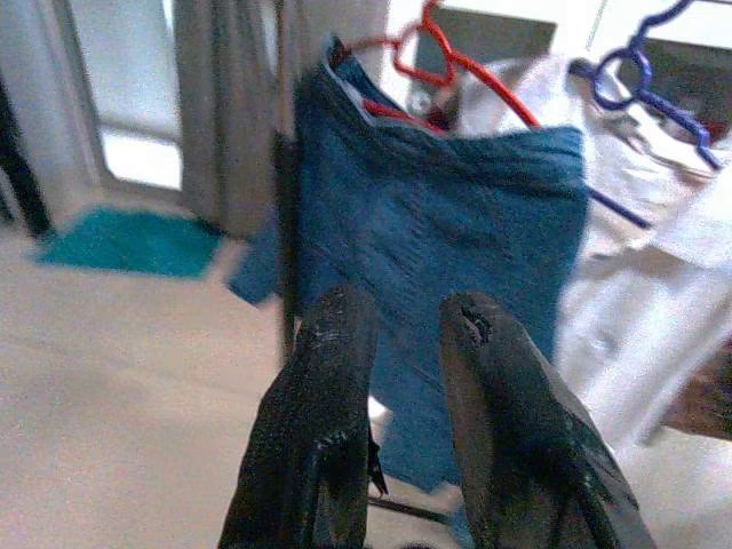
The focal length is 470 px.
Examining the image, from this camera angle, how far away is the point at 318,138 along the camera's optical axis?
42.8 centimetres

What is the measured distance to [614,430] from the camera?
1.315ft

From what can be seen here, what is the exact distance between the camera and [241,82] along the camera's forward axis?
44.49 inches

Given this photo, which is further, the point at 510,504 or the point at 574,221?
the point at 574,221

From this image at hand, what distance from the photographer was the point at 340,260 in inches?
18.50

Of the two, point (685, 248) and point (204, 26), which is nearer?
point (685, 248)

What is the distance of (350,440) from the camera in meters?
0.063

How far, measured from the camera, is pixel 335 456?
61mm

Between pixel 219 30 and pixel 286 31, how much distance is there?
87.3cm

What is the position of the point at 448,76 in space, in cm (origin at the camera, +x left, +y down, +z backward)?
(-5.6, -13.9, -32.6)

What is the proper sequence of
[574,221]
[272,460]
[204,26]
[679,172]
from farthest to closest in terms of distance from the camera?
[204,26]
[679,172]
[574,221]
[272,460]

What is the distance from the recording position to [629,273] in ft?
1.139

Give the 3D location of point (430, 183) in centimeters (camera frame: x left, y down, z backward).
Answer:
(-4.5, -6.6, -34.2)

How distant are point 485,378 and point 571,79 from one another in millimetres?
368

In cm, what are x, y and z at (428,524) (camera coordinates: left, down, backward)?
(-11.0, 46.8, -86.6)

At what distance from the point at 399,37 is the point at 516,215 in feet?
0.596

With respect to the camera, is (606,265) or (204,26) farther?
(204,26)

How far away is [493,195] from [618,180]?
125 mm

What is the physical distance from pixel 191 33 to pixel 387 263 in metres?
0.970

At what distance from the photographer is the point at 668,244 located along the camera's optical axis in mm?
308

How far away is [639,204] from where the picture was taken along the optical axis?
34.5cm

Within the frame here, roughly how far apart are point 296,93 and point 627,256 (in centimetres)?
29.0

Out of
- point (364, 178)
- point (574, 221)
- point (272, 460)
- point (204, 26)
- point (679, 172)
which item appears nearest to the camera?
point (272, 460)
